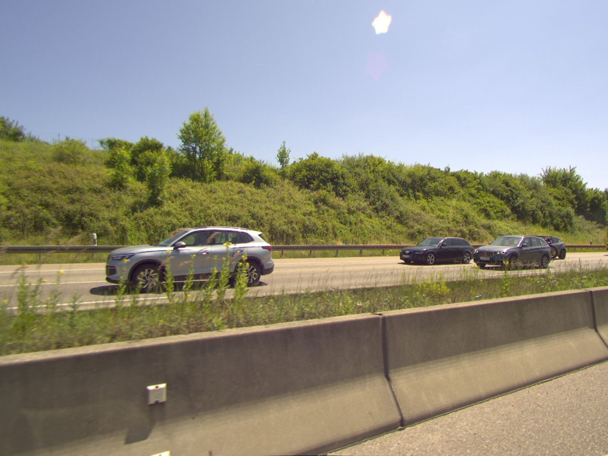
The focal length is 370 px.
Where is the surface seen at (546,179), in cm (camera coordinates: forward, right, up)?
(5750, 3773, 720)

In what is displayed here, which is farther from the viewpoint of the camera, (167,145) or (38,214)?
(167,145)

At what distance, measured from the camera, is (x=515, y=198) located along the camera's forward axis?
159ft

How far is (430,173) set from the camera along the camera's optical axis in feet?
142

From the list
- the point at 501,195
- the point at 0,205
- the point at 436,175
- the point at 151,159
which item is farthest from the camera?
the point at 501,195

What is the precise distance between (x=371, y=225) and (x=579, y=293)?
27.0 m

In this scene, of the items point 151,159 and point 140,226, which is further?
point 151,159

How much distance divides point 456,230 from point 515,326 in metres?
34.9

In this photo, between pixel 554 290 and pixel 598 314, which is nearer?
pixel 554 290

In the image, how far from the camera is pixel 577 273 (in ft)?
20.7

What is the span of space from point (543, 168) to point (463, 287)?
63.8 metres

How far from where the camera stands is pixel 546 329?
425 centimetres

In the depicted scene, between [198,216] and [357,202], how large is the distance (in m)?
14.4

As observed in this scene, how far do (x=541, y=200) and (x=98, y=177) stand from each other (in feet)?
167

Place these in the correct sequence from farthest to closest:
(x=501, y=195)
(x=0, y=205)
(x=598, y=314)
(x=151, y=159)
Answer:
1. (x=501, y=195)
2. (x=151, y=159)
3. (x=0, y=205)
4. (x=598, y=314)

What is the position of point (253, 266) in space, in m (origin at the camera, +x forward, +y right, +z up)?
(10.76, -1.46, -1.07)

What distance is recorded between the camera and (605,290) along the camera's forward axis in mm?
5020

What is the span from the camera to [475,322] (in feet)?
11.9

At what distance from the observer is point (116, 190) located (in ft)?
80.4

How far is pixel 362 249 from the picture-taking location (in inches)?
1026

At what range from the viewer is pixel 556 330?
432 centimetres

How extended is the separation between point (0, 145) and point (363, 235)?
1061 inches

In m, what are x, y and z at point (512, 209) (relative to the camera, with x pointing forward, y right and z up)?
(47.45, 26.70, 2.30)
